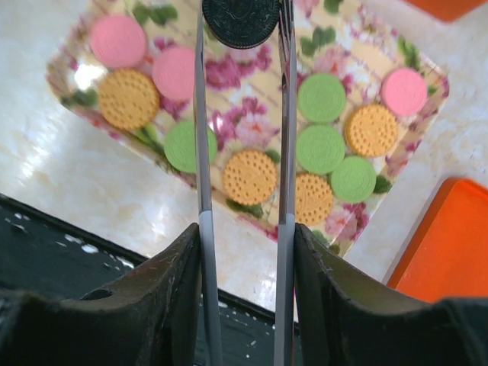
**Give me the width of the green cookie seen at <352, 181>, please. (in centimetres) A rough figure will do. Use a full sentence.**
The real width of the green cookie seen at <352, 181> is roughly 4 cm.

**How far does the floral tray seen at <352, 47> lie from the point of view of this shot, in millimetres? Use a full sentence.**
Measured from the camera, the floral tray seen at <352, 47> is 299 mm away.

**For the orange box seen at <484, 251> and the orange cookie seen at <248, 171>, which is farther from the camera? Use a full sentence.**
Looking at the orange box seen at <484, 251> and the orange cookie seen at <248, 171>, the one further back is the orange box.

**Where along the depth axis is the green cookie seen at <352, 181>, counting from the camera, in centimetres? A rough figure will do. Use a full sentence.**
From the viewpoint of this photo, the green cookie seen at <352, 181> is 30 cm away.

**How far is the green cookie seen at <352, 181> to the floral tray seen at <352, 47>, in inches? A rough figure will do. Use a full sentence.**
In the real scene, the green cookie seen at <352, 181> and the floral tray seen at <352, 47> are separated by 5 in, point to point.

